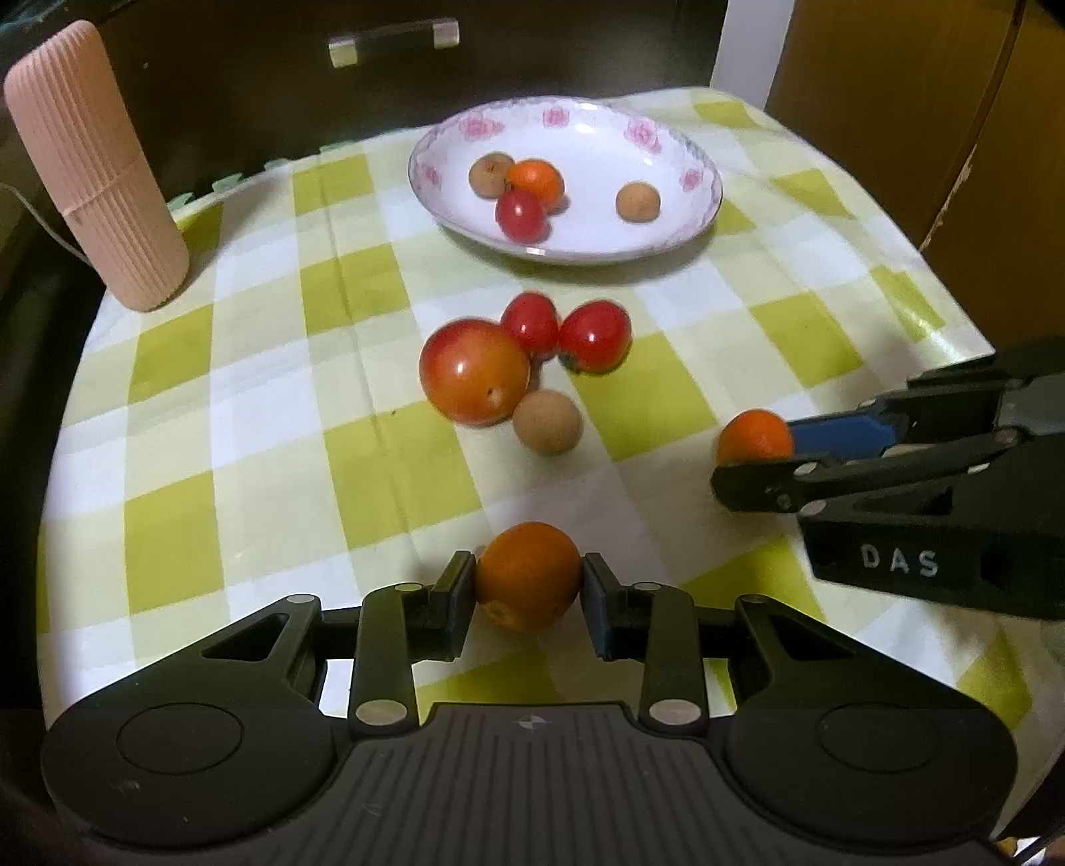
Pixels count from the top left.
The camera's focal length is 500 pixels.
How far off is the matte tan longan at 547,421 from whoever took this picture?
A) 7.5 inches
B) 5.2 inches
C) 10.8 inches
A)
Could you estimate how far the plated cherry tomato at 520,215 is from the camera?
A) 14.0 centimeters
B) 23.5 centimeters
B)
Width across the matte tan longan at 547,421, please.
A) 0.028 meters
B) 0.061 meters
A)
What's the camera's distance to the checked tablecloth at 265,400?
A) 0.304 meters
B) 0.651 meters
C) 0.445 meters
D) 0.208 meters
D)
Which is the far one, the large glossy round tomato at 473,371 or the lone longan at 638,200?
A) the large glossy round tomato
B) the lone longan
B)
